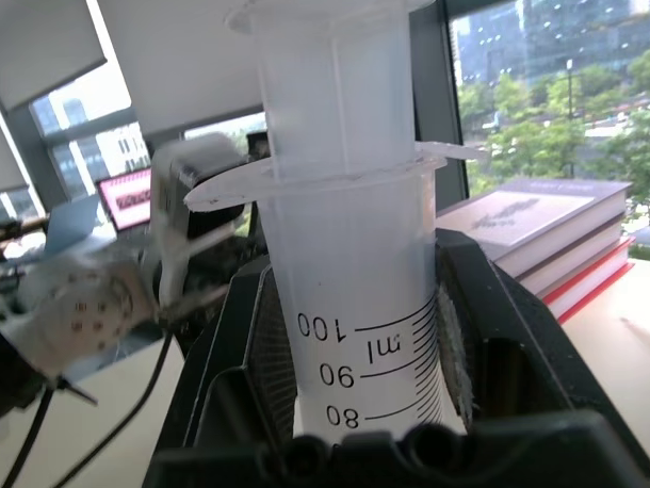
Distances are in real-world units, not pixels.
(1) Tell me how far it is between point (x=59, y=366) and point (x=162, y=202).
Solution: 13.1 cm
(2) How far from the camera would you say point (x=331, y=195) is?
Solution: 7.0 cm
(3) Based on this photo, what's the distance between point (x=435, y=320) and point (x=181, y=220)?
Solution: 12.9 cm
(4) Please tell me the depth of point (x=569, y=264) as seen from the camera.
Solution: 41.2 cm
(5) How far is point (x=59, y=366) from where the picture was taken?
Solution: 23.8 cm
